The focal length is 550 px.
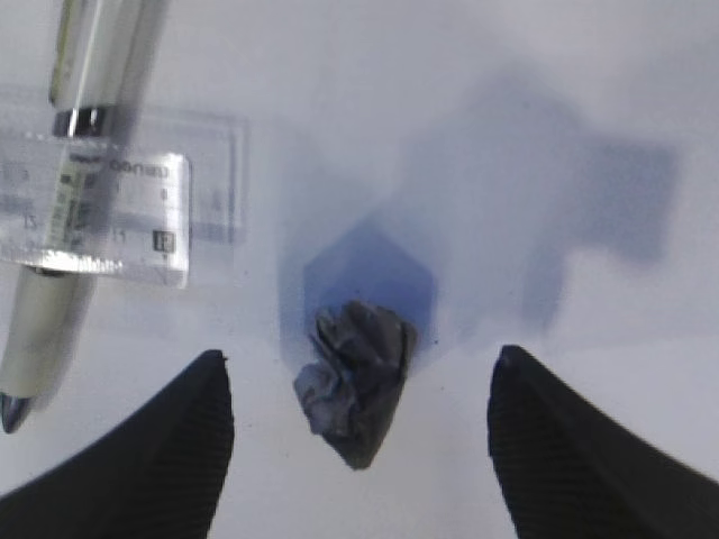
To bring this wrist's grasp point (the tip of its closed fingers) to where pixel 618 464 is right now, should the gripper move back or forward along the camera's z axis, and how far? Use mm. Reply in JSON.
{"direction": "back", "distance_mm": 46}

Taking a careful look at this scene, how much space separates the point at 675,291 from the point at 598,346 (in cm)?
2.2

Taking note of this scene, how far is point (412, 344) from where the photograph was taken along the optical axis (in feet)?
0.430

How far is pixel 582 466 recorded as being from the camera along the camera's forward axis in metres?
0.076

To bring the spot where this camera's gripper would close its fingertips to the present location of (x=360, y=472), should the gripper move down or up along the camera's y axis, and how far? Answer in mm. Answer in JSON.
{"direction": "down", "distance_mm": 37}

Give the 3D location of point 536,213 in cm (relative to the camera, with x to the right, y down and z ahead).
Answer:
(4.0, -0.8, 12.5)

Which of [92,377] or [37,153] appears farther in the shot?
[92,377]

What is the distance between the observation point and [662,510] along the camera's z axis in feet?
0.208

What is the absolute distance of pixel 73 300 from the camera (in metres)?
0.141

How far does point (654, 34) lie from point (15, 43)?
5.30 inches

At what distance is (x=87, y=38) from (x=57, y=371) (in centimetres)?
8.9

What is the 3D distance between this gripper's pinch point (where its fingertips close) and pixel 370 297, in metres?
0.020

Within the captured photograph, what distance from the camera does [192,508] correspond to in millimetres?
96

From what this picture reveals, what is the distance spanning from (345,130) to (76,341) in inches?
3.61

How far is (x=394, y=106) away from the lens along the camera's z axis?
0.119m

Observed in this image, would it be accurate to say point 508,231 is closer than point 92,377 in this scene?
Yes

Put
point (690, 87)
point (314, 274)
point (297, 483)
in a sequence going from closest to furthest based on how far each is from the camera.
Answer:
point (690, 87) < point (314, 274) < point (297, 483)

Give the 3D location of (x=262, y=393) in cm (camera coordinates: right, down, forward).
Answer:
(-2.7, 3.9, 14.8)

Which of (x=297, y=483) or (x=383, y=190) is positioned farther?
(x=297, y=483)

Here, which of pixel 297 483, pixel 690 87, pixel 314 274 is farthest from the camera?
pixel 297 483

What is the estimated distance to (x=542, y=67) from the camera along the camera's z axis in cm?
11.4

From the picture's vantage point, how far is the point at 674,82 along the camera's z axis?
11.3cm

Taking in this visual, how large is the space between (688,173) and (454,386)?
0.073 metres

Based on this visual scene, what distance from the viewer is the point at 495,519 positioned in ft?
0.514

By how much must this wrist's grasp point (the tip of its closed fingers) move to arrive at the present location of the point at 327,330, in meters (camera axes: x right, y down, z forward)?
(-0.007, -0.006, 0.005)

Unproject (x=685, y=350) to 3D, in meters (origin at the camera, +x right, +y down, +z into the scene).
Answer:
(0.078, 0.025, 0.134)

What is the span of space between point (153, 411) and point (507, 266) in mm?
82
